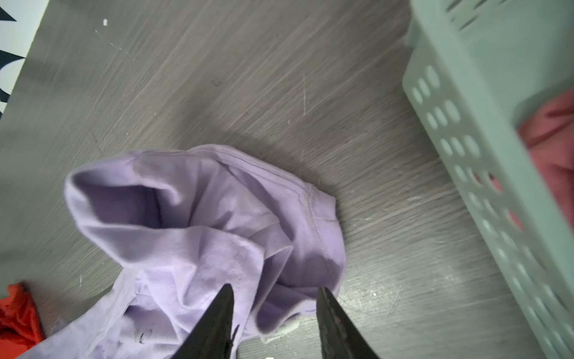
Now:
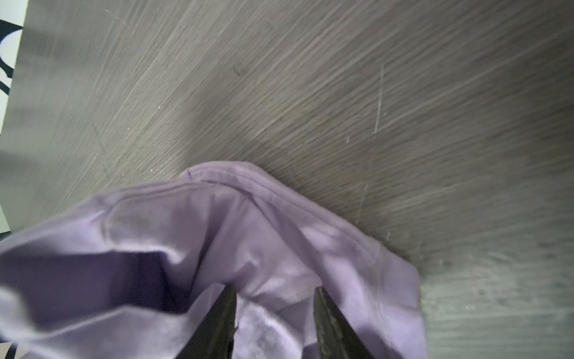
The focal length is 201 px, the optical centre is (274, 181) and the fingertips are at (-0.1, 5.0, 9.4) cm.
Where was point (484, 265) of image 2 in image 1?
[370, 188]
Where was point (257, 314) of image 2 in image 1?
[233, 240]
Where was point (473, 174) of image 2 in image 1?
[357, 133]
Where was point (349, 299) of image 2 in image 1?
[299, 230]
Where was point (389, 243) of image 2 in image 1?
[319, 186]
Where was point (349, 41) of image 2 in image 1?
[284, 61]
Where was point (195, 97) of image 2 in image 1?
[184, 104]
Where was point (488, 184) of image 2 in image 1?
[365, 138]
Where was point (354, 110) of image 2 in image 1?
[291, 103]
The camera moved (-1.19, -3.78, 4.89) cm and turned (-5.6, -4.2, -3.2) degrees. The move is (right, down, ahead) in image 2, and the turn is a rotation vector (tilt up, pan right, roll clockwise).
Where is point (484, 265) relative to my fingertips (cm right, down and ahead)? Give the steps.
Same point in image 1: (370, 188)
Lens distortion: small
With the camera's turn undone = (370, 188) rotated by (5.6, 4.2, 3.2) degrees = (389, 174)
Parallax in x = 389 - 484 = -95 px
Pixels from centre = 389 - 274 = 115 px
Depth = (focal length * move right - pixels from centre * move ahead) / parallax = (201 * (-1.19) - 115 * 4.89) / (-95) = (-239.19 - 562.35) / (-95) = -801.54 / (-95) = 8.4 cm
Right of the camera ~ 8.8 cm
Down from the camera ~ 3.3 cm
Offset = (right, down, depth) - fingertips = (8.8, 3.3, 8.4) - (-0.1, 5.0, 9.4) = (8.9, -1.7, -1.0) cm
If I closed now, would that point be between the fingertips? no
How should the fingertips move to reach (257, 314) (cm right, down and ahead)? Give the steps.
Same point in image 1: (233, 240)
Lens distortion: small
With the camera's turn undone = (233, 240) rotated by (5.6, 4.2, 3.2) degrees = (246, 217)
Parallax in y = 217 - 314 = -97 px
Pixels from centre = 217 - 181 = 36 px
Depth = (focal length * move down - pixels from centre * move ahead) / parallax = (201 * (-3.78) - 36 * 4.89) / (-97) = (-759.78 - 176.04) / (-97) = -935.82 / (-97) = 9.6 cm
Right of the camera ~ -0.8 cm
Down from the camera ~ 6.0 cm
Offset = (right, down, depth) - fingertips = (-0.8, 6.0, 9.6) - (-0.1, 5.0, 9.4) = (-0.7, 1.0, 0.2) cm
If I closed now, would that point be between the fingertips? yes
